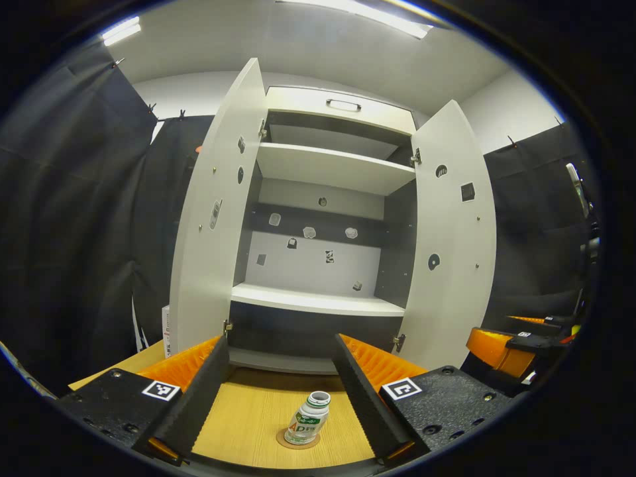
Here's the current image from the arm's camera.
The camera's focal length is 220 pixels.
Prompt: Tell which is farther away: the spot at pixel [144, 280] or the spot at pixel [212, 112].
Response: spot at pixel [212, 112]

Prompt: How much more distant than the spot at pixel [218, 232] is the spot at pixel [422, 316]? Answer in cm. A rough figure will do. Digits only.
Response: 10

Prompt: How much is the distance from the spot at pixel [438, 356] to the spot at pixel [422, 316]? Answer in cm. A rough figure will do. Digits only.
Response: 13

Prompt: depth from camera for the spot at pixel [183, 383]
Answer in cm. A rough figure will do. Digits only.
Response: 7

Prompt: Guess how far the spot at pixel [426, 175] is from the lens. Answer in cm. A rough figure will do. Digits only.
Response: 51

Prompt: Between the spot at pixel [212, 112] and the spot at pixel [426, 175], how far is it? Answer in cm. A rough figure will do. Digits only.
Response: 129

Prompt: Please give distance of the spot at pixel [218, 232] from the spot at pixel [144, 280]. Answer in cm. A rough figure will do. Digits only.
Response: 83

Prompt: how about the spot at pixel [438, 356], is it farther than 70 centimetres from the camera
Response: No.

